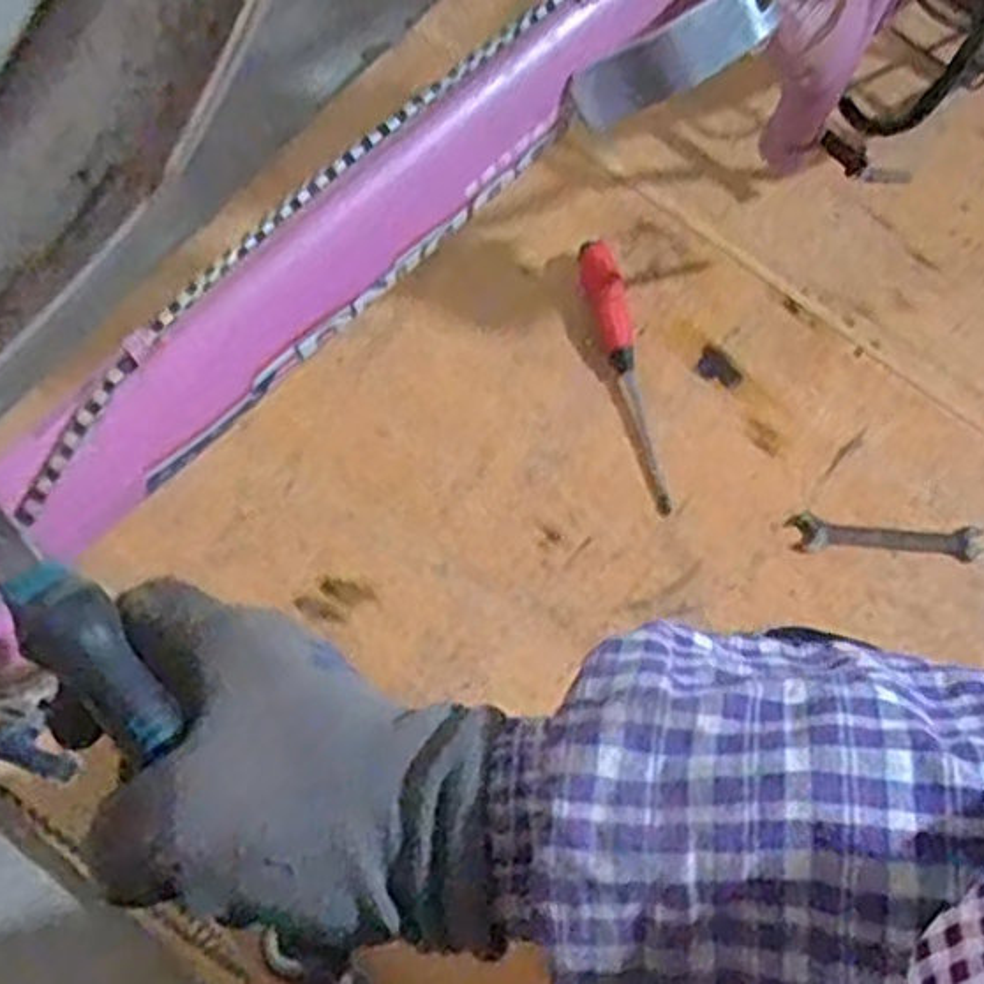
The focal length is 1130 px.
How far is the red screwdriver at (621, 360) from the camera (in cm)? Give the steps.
Opposite edges: (584, 241), (672, 510)
True size across the line of sight: about 22.2 cm
Size in the image = sqrt((672 - 584)^2 + (510 - 241)^2) = 283 px
Distance = focal length * true size / size in the image = 1130 * 22.2 / 283 = 88.6 cm
